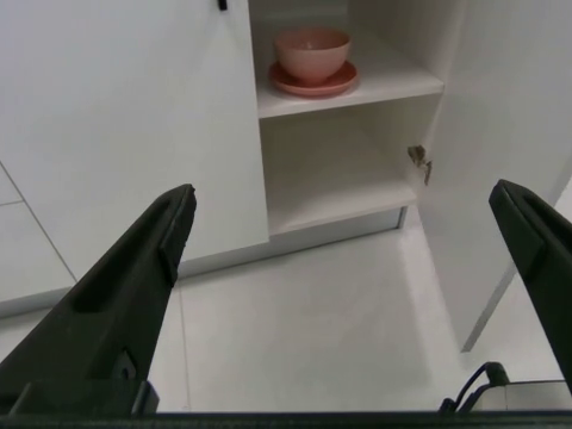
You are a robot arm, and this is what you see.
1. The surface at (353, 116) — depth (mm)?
1065 mm
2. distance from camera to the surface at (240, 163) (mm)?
667 mm
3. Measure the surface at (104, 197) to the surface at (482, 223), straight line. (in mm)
636 mm
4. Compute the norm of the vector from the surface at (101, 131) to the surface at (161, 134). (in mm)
80 mm
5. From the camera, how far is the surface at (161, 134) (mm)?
608 mm
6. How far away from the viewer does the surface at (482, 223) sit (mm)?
665 mm
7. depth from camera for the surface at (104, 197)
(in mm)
656 mm
